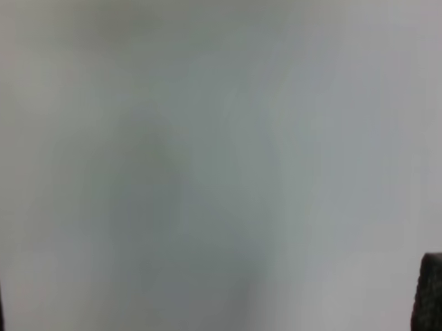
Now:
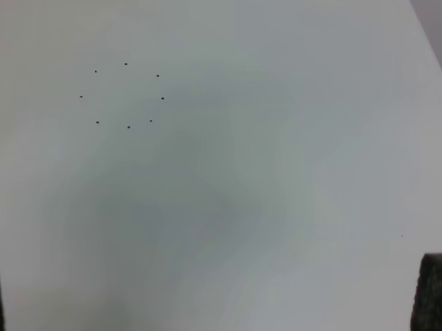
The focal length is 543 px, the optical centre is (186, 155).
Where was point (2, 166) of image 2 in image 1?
[11, 17]
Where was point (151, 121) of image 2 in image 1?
out of view
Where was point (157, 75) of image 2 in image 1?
out of view
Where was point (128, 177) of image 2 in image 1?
[158, 42]
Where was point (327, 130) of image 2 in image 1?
out of view
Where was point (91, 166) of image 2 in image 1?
[115, 25]
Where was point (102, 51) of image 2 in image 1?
out of view
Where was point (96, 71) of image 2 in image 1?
out of view
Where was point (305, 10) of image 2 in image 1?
out of view
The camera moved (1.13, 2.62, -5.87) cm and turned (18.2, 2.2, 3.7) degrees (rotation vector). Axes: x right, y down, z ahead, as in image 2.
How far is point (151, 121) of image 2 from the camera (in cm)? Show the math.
Same point in image 1: out of view, so can't triangulate
Estimated depth ≈ 47.1 cm
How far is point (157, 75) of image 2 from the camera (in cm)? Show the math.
Same point in image 1: out of view, so can't triangulate
Estimated depth ≈ 50.7 cm
